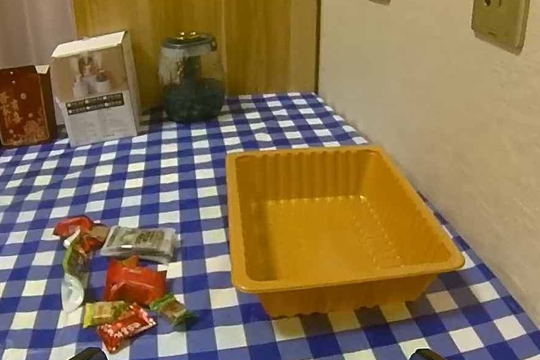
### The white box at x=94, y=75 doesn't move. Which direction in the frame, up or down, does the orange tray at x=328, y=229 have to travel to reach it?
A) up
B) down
A)

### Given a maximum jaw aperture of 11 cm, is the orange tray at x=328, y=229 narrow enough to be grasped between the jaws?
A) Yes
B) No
B)

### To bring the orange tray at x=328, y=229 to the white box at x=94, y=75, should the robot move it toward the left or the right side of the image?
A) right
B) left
B)

